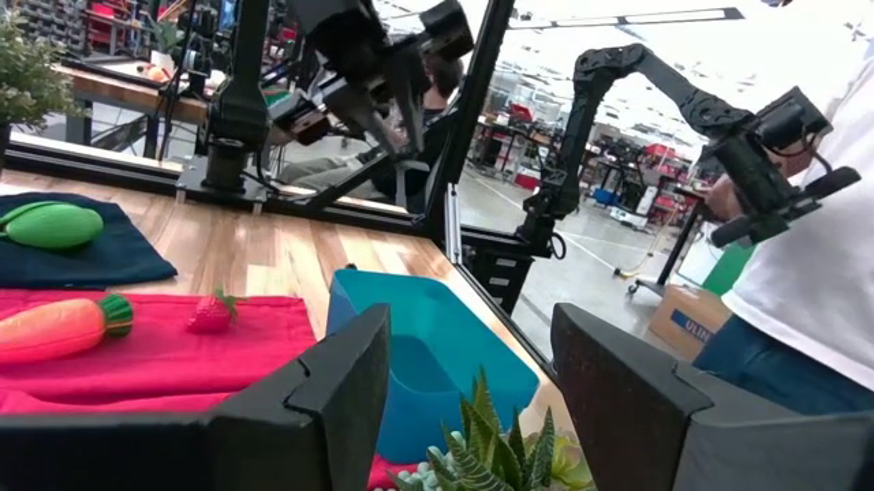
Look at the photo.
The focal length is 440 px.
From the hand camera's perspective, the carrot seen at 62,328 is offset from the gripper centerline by 0.099 m down.
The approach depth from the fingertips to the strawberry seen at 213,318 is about 0.246 m.
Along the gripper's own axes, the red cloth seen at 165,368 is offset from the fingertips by 0.214 m left, 0.140 m down and 0.180 m forward.
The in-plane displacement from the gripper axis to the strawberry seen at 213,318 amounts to 0.210 m left and 0.134 m down.
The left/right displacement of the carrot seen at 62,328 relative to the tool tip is 0.273 m left.
